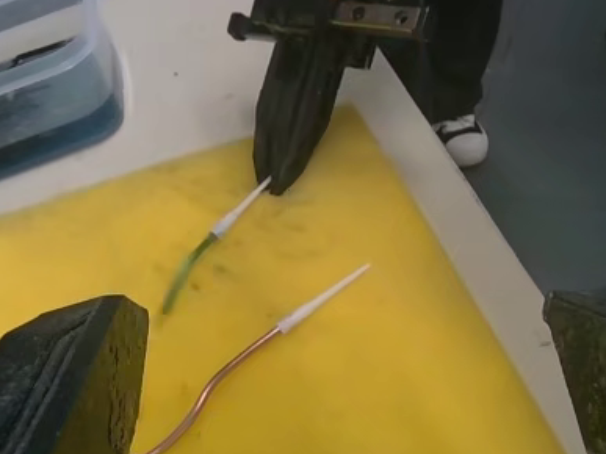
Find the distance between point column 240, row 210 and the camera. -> 29.0 cm.
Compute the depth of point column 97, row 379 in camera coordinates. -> 7.2 cm.
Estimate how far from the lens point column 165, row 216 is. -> 30.4 cm.
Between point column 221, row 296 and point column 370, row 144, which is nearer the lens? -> Point column 221, row 296.
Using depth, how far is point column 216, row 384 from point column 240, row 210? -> 9.1 cm.
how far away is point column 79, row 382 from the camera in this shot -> 6.7 cm.
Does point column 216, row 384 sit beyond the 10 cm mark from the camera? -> Yes.
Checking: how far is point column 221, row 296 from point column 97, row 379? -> 18.7 cm.
